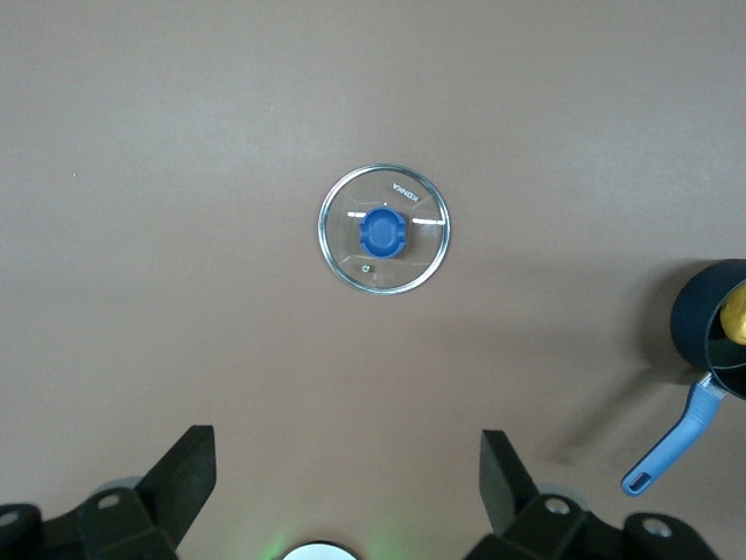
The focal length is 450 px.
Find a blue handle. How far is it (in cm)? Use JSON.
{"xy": [705, 396], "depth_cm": 54.3}
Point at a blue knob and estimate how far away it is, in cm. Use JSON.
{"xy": [381, 226], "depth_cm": 52.4}
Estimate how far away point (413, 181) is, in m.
0.588
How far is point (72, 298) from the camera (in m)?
0.641
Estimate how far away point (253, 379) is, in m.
0.653
